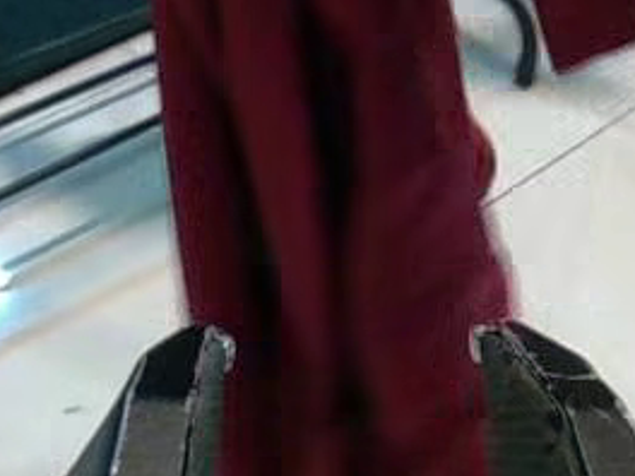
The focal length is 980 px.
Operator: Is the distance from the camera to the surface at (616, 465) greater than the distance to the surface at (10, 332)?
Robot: no
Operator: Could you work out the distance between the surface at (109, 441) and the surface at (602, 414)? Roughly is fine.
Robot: 4 centimeters
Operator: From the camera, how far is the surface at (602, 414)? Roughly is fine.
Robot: 9 centimeters
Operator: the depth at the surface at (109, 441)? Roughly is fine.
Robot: 9 centimeters
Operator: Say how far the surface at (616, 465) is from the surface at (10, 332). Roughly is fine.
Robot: 109 centimeters
